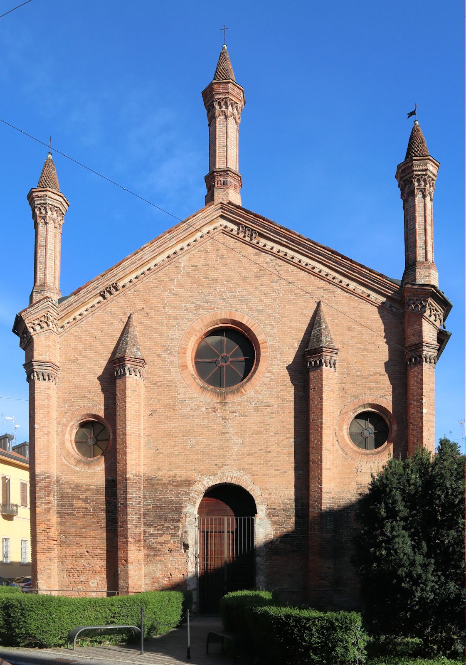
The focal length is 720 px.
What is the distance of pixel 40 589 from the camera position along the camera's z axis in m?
18.8

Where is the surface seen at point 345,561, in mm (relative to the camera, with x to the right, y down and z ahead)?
(2806, 5700, 17906)

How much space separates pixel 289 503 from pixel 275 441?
1643mm

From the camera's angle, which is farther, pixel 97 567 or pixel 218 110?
pixel 218 110

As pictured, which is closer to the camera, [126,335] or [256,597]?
[256,597]

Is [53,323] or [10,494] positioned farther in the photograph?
[10,494]

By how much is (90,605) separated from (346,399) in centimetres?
814

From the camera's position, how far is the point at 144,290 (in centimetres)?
2088

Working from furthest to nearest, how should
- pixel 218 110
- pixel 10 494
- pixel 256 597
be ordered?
pixel 10 494 → pixel 218 110 → pixel 256 597

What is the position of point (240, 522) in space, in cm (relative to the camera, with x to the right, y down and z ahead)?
(21, 505, 1908)

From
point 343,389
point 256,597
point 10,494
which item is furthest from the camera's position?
point 10,494

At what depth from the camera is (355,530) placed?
17.2 metres

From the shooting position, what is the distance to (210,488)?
19438mm

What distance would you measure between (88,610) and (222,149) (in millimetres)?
13875

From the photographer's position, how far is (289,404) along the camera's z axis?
63.1ft

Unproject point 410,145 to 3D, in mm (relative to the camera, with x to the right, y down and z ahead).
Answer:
(4965, -5226, 20062)

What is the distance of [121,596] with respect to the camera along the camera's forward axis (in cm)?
1605

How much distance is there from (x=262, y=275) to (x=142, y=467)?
629 cm

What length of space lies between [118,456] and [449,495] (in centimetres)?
921

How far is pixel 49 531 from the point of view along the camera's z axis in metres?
19.3

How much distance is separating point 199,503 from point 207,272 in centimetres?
651

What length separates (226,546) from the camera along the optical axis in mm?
18953

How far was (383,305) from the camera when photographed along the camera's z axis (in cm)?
1956
